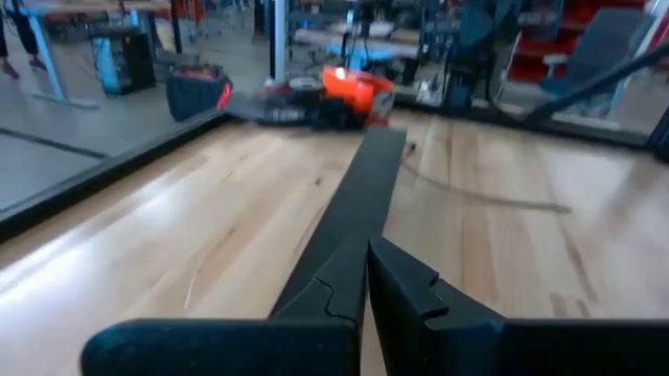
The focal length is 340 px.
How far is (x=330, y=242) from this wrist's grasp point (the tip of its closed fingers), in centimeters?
14.4

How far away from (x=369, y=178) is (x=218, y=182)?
0.605 feet

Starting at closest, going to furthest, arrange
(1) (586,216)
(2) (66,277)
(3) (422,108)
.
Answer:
(2) (66,277)
(1) (586,216)
(3) (422,108)

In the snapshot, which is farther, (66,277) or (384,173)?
(384,173)

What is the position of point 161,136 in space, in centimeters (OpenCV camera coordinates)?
(-24.0, -7.5, 46.1)

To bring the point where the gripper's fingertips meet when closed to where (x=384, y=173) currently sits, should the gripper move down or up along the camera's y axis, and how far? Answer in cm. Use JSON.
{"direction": "up", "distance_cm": 3.6}

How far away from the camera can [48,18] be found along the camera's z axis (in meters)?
3.253

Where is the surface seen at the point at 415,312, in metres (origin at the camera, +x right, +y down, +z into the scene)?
(0.015, 0.023, 0.063)

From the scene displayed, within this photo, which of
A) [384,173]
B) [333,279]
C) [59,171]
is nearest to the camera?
[333,279]

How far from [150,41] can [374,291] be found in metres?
4.530

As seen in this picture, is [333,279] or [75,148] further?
[75,148]

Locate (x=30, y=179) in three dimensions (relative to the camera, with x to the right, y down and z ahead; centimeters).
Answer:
(-193.8, -7.4, 211.9)

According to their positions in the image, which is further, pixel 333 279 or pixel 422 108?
pixel 422 108

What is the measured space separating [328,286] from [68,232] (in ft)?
1.116

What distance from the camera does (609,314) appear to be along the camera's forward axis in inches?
11.01

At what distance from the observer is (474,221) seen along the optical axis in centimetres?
38.0

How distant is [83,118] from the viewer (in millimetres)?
2998

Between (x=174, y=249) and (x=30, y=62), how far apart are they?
15.246ft

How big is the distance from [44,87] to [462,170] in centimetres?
450.9

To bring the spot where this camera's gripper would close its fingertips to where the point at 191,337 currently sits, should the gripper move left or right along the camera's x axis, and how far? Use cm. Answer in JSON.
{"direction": "left", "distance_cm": 2.5}

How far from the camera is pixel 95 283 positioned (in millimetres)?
260

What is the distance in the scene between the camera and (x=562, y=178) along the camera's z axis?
495mm

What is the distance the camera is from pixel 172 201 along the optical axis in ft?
1.185

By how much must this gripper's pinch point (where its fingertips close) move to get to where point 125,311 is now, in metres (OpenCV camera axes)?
(-0.162, 0.068, 0.132)

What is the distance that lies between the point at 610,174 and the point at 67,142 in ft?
10.750

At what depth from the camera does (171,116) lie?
3244 millimetres

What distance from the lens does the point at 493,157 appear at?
53.8cm
